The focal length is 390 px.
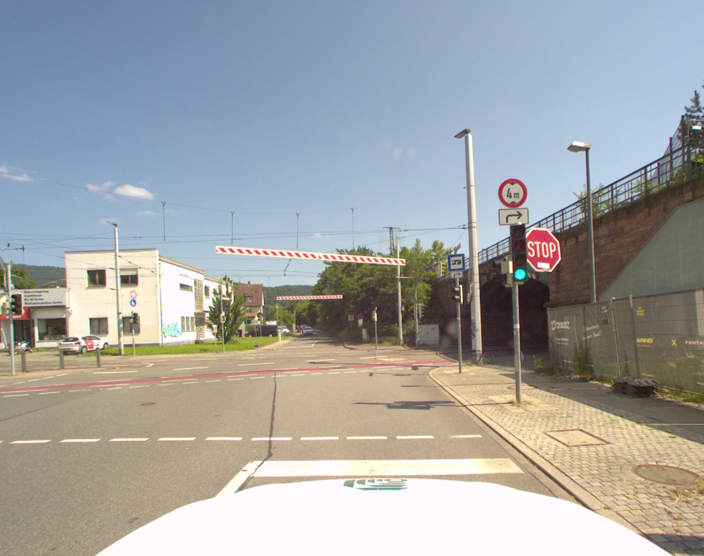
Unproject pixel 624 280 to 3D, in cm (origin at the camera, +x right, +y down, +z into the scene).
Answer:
(983, 10, 1384)

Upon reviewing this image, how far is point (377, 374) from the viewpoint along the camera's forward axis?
539 inches

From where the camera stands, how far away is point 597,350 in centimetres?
924

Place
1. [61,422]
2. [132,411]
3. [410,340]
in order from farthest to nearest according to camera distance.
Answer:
[410,340], [132,411], [61,422]

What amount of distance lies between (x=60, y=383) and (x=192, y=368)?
16.5ft

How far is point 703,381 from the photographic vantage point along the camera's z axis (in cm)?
611

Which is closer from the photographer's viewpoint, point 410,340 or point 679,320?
point 679,320

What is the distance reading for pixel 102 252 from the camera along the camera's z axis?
3667 centimetres

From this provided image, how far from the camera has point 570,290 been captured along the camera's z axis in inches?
686

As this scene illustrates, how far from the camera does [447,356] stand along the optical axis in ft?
69.9

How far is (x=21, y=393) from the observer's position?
435 inches

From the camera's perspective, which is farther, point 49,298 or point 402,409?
point 49,298

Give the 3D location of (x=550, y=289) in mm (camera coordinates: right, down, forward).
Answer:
(9827, 591, 19026)

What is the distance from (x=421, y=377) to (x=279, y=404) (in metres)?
6.01

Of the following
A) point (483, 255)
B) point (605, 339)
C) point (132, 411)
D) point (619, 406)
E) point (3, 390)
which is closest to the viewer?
point (619, 406)

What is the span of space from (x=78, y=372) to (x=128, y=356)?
13.4m

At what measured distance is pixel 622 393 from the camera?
25.0ft

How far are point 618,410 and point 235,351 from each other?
28.9 m

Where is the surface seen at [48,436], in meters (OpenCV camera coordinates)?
(-4.66, 2.41, 6.01)

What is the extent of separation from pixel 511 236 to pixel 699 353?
145 inches

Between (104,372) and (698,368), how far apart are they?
1928 centimetres

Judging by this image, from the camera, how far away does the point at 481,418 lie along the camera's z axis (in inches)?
256

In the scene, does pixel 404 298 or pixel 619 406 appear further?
pixel 404 298
